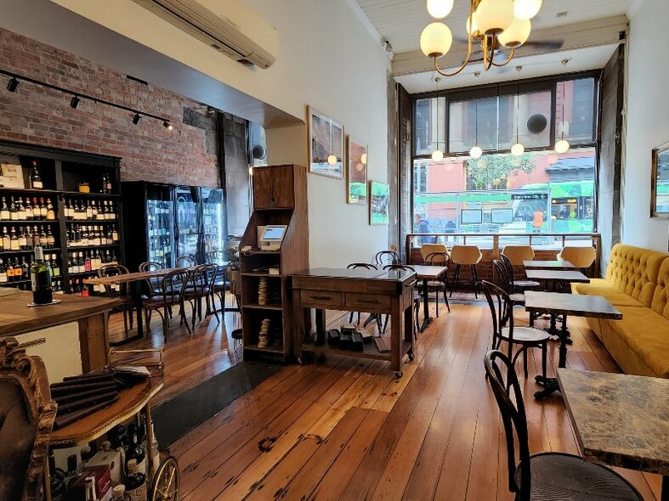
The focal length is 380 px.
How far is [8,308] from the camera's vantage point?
2015 millimetres

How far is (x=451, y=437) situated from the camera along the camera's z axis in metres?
2.44

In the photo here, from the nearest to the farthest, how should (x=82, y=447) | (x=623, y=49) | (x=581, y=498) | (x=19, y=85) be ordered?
(x=581, y=498) < (x=82, y=447) < (x=19, y=85) < (x=623, y=49)

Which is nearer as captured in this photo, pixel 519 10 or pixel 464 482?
pixel 464 482

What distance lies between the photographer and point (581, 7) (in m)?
5.54

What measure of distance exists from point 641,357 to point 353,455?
225 centimetres

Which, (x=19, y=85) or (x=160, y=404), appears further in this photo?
(x=19, y=85)

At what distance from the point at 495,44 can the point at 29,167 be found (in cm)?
571

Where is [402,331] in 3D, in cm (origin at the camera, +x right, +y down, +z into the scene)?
(63, 75, 351)

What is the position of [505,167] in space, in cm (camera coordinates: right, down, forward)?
(363, -176, 798)

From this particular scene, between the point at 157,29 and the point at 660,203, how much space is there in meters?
5.36

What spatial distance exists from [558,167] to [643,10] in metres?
2.92

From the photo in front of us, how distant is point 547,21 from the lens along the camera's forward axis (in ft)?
19.6

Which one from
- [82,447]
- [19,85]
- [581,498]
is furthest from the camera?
[19,85]

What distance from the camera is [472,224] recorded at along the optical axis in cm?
831

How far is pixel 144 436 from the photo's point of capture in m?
1.83

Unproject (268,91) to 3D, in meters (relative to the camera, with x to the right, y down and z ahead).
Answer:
(-0.61, -1.48, 3.56)

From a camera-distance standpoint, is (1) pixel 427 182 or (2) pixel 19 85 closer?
(2) pixel 19 85

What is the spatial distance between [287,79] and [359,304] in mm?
2348

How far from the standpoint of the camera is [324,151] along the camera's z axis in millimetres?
4483

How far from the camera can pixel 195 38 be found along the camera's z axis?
2784mm

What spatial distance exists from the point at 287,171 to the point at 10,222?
368 centimetres

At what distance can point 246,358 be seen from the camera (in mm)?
3913
